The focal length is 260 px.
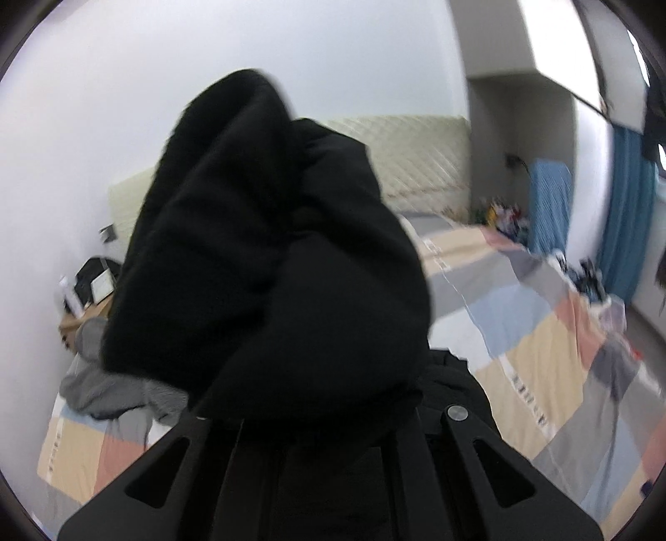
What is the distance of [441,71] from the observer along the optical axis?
89.4cm

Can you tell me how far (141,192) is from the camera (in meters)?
0.849

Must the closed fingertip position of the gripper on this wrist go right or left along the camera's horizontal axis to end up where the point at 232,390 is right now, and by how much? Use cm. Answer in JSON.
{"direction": "left", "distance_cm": 3.0}

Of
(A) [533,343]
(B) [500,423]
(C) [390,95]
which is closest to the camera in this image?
(B) [500,423]

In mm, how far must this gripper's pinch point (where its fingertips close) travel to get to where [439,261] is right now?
705

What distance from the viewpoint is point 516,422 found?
311 millimetres

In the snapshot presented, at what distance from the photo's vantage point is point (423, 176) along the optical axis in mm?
1048

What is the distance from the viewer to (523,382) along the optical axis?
0.378 meters

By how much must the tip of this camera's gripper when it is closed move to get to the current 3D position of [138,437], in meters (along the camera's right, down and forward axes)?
(-0.421, 0.323, 0.224)

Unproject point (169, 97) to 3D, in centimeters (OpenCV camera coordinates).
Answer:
(-70.8, -77.7, 75.4)

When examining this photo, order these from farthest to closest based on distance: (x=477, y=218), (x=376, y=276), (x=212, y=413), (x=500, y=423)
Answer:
(x=477, y=218)
(x=500, y=423)
(x=376, y=276)
(x=212, y=413)

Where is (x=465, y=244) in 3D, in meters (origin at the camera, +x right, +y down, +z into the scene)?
(0.466, -0.104, 0.792)

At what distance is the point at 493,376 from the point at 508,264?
43.6 centimetres

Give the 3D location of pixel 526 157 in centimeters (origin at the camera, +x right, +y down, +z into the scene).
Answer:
(110.1, -65.6, 100.9)

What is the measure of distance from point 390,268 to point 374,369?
0.038m

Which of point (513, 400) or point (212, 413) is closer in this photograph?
point (212, 413)

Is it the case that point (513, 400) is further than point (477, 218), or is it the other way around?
point (477, 218)

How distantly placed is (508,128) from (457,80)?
40.3 cm

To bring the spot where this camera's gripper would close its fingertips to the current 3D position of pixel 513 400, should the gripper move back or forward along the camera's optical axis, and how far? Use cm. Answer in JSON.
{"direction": "forward", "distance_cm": 22.2}

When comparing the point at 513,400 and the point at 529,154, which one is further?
the point at 529,154

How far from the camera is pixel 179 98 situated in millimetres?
769

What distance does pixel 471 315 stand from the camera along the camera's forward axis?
0.550 m

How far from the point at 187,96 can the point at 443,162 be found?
3.934 ft

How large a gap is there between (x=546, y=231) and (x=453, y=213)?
1.600 feet

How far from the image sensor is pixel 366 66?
2.797ft

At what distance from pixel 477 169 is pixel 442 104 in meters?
0.383

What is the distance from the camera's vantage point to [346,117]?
951 mm
